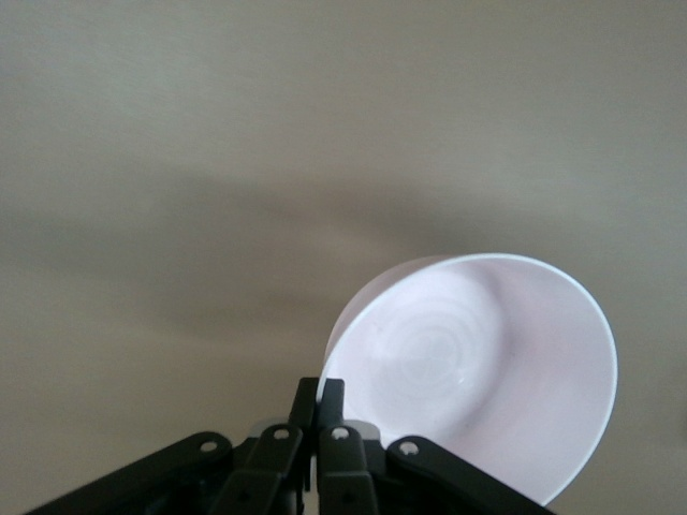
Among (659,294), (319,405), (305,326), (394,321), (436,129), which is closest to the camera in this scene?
(319,405)

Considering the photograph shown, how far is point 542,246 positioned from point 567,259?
0.093 ft

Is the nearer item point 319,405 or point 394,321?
point 319,405

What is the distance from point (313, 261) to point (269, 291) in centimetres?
4.1

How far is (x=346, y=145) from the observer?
30.4cm

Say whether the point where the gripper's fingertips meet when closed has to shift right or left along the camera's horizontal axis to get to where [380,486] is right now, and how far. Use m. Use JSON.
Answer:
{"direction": "right", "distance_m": 0.019}

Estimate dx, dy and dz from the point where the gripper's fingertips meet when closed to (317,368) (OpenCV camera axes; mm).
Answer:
(-14, 27, 183)

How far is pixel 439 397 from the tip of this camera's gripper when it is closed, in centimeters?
6.9

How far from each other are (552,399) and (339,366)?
9.5cm

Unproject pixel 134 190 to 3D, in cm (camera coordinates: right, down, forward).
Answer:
(-14.8, -5.0, 28.9)

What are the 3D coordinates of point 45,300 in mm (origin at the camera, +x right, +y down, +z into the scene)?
(-218, 28, 298)

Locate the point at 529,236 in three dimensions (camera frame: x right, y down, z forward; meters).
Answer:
(0.153, -0.021, 0.348)

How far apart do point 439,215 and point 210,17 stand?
212 mm

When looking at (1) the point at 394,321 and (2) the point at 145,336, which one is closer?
(1) the point at 394,321

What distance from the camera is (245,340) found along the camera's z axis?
1.083 feet

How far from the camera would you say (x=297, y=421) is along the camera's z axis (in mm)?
130

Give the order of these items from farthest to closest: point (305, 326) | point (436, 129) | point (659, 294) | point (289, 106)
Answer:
1. point (659, 294)
2. point (305, 326)
3. point (436, 129)
4. point (289, 106)

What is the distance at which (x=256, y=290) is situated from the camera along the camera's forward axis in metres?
0.321

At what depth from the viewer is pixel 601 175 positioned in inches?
13.54

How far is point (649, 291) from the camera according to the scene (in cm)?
38.3

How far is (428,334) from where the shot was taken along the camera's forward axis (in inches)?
7.75

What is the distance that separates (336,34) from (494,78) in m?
0.122

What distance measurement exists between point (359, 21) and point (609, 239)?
0.904 ft

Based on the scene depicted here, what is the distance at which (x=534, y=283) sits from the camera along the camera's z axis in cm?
17.4

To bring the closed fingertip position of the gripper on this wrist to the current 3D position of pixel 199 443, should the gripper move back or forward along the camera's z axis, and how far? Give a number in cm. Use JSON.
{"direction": "back", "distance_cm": 5.3}

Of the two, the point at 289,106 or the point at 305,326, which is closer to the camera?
the point at 289,106

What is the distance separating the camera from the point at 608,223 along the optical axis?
0.357m
